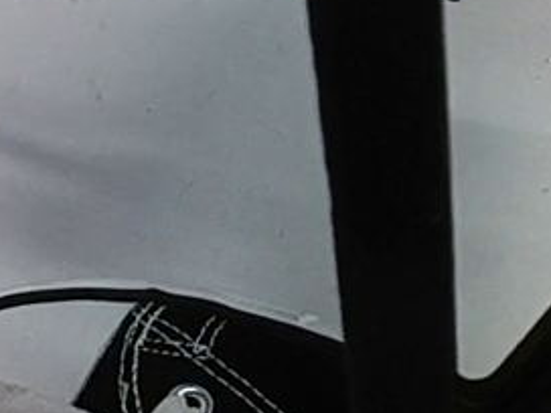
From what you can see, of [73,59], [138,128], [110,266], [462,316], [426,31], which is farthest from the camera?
[73,59]

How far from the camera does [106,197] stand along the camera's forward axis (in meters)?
0.217

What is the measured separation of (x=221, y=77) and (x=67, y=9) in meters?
0.096

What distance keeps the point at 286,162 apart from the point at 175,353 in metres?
0.078

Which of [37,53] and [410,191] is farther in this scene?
[37,53]

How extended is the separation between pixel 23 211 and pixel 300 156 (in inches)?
3.84

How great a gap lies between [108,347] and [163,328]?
0.013 meters

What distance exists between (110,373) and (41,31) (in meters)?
0.185

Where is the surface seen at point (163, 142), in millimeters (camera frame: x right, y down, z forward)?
(-37, -20, 221)

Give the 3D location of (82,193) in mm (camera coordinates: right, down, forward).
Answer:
(-64, -4, 221)

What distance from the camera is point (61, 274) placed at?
0.207m

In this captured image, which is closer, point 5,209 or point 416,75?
point 416,75

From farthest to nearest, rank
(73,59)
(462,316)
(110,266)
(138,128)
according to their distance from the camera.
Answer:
1. (73,59)
2. (138,128)
3. (110,266)
4. (462,316)

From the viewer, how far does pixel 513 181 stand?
0.582ft

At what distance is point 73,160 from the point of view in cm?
23.0

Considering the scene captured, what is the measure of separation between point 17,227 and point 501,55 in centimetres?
16.7

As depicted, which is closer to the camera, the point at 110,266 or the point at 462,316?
the point at 462,316

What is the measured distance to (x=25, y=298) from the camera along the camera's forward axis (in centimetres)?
16.1

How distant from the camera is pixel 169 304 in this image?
0.154 meters

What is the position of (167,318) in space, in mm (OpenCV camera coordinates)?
(-24, 25, 150)

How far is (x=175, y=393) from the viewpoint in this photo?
137mm

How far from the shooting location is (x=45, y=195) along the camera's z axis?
0.226 meters

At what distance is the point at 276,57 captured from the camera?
227 mm
